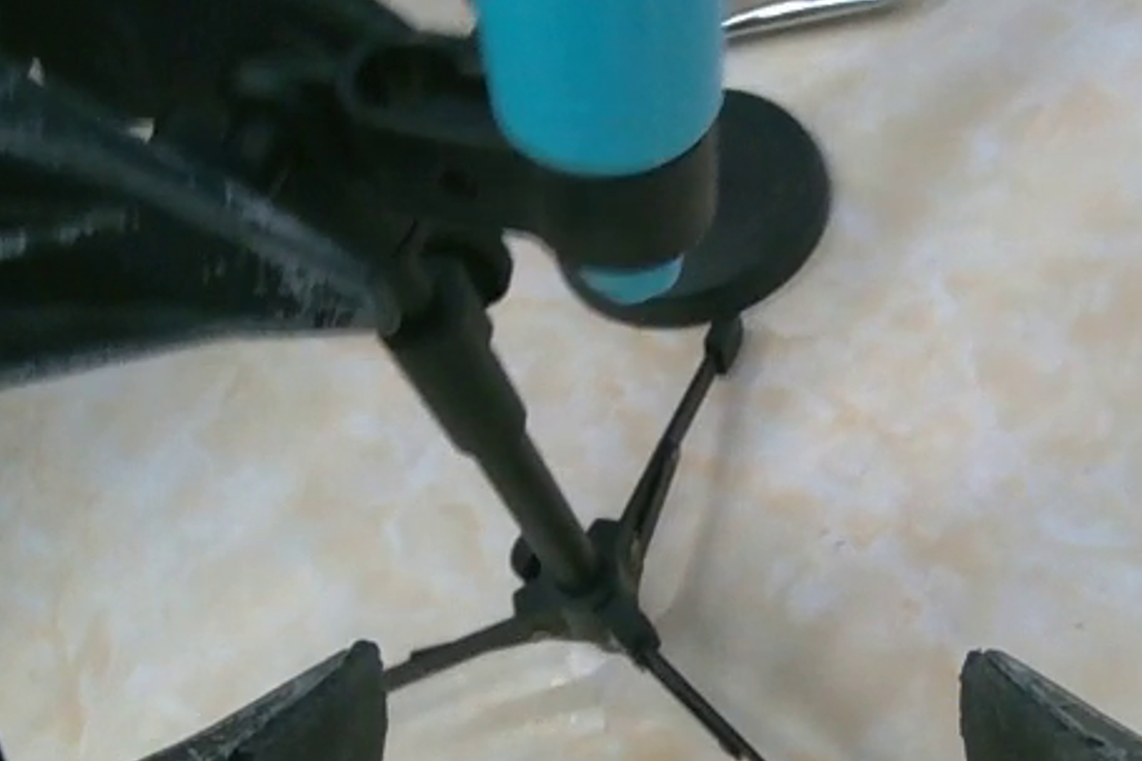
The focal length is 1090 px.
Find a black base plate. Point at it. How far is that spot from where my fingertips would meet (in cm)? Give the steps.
Where the fingertips would meet: at (673, 675), depth ~ 14.9 cm
Black base plate: at (757, 249), depth ~ 39.0 cm
Ahead = object depth - fingertip depth = 39.0 - 14.9 = 24.1 cm
Right of the fingertips ~ 2.4 cm
Down from the fingertips ~ -12.0 cm
Total distance = sqrt(ahead**2 + right**2 + down**2) = sqrt(24.1**2 + 2.4**2 + (-12.0)**2) = 27.0 cm
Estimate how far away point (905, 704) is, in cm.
31.7
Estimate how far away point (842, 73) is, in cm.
43.9
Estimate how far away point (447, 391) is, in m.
0.20
